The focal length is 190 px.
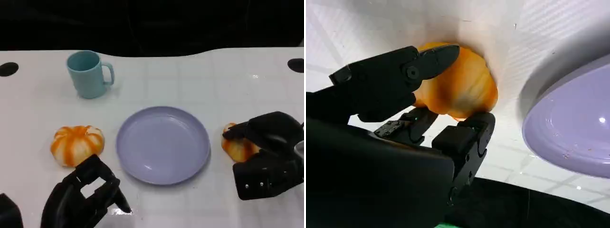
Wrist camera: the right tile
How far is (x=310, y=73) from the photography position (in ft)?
0.83

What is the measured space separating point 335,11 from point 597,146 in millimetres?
298

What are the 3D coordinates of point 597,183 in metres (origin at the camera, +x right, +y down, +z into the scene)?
(0.231, 0.112, 0.306)

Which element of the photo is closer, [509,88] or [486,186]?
[509,88]

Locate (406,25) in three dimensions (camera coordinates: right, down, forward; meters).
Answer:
(-0.043, -0.075, 0.153)

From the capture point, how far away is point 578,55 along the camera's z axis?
0.447ft

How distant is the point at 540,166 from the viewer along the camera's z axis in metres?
0.31

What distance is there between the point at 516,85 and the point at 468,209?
0.68m

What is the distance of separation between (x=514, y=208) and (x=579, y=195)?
0.41 m

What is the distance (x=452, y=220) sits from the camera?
0.71 metres

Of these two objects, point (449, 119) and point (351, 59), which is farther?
point (449, 119)

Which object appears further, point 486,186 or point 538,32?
point 486,186

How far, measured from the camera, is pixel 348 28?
171 millimetres

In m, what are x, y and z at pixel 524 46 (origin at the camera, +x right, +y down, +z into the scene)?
(0.051, -0.053, 0.141)

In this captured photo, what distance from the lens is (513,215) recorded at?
0.71m

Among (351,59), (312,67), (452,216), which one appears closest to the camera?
(351,59)

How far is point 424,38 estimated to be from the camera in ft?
0.52

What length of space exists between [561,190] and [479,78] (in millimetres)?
349

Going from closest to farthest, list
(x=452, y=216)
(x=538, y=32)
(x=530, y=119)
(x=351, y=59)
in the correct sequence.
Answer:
(x=538, y=32) < (x=530, y=119) < (x=351, y=59) < (x=452, y=216)

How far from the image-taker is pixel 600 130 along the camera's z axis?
0.19m

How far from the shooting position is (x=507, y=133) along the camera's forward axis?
0.818 feet

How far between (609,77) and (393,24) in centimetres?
17.6

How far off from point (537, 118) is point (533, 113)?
0.02 metres
